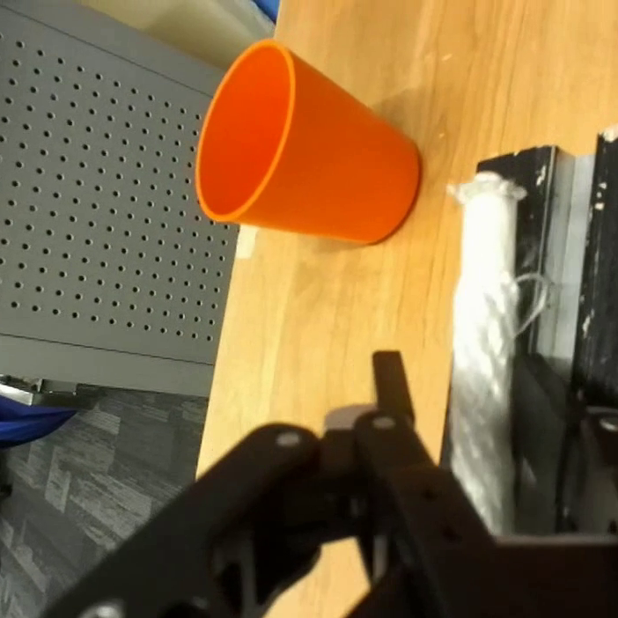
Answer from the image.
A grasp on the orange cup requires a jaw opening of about 6.6 centimetres.
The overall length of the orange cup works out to 10.2 centimetres.
